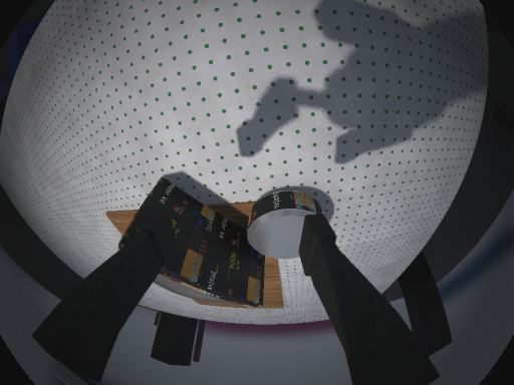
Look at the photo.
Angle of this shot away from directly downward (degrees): 40
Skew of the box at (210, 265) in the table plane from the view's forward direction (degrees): 52
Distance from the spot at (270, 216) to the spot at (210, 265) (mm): 75
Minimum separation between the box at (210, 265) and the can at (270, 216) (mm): 9
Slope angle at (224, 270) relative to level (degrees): 90
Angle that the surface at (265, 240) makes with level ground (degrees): 0
